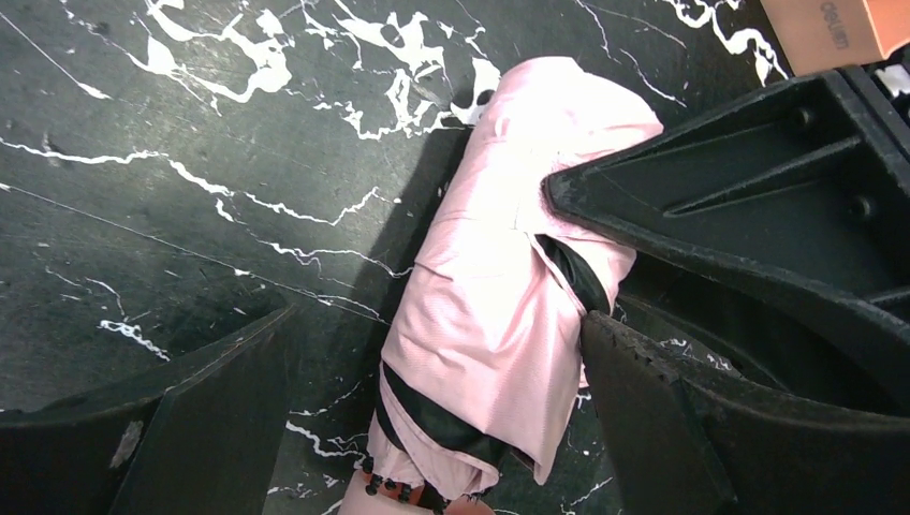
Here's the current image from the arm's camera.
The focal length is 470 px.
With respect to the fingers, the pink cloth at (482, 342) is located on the right.
